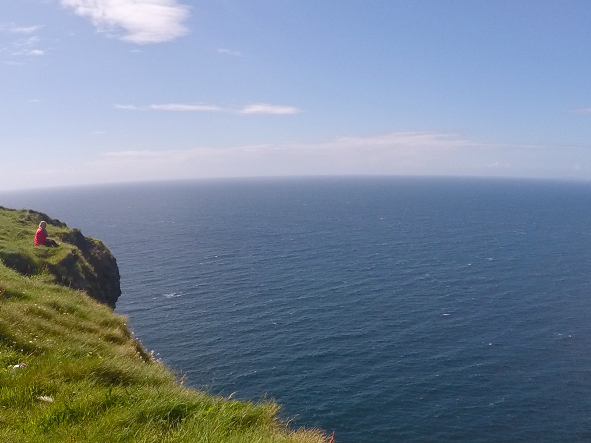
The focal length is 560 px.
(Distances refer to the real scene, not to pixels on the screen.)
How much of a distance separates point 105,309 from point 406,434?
21.1 metres

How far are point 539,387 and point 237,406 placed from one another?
39.1 meters

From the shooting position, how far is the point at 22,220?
53672 millimetres

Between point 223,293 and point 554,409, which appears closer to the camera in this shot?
point 554,409

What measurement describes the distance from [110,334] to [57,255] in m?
21.7

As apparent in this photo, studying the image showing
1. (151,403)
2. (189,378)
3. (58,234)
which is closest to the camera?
(151,403)

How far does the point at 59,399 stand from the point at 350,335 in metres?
43.4

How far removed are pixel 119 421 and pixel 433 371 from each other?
129ft

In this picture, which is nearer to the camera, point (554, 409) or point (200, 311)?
point (554, 409)

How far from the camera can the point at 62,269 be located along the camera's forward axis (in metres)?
37.6

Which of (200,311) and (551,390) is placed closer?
(551,390)

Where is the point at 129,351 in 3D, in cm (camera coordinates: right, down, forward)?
(-595, 470, 1920)

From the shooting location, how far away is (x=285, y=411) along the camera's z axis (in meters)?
36.5

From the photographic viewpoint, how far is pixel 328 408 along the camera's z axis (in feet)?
123

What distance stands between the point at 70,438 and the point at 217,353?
3809 cm

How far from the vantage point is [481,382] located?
45.0 m

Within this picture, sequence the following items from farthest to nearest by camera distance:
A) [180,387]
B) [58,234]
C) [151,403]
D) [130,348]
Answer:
[58,234] → [130,348] → [180,387] → [151,403]

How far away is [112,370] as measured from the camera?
13.7 metres

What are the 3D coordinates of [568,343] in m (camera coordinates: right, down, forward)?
(25.83, 12.10, 56.93)

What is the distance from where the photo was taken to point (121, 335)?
21.5 metres

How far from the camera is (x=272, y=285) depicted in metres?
71.7

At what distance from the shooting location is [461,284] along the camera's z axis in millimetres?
78273

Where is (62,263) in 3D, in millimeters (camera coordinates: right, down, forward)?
(-16652, 3147, 38321)
